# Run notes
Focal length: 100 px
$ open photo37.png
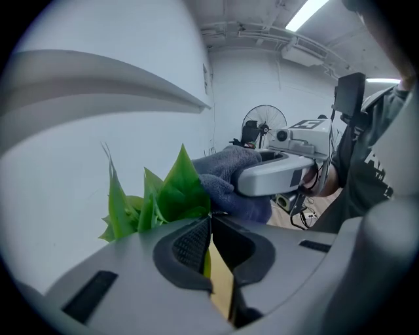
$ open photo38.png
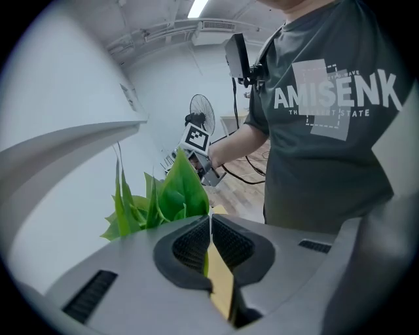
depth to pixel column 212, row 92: 219.9 cm
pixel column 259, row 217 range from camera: 101.8 cm
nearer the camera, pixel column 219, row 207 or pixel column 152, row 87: pixel column 219, row 207
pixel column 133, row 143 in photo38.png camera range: 117.8 cm
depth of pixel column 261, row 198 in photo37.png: 10.4 cm
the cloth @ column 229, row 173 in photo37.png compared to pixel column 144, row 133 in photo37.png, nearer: the cloth @ column 229, row 173 in photo37.png
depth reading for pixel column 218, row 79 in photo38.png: 208.7 cm
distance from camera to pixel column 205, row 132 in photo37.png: 211.8 cm
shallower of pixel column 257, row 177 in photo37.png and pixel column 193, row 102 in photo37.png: pixel column 257, row 177 in photo37.png
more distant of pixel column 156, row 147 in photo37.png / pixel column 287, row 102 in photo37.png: pixel column 287, row 102 in photo37.png
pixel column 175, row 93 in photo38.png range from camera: 195.0 cm
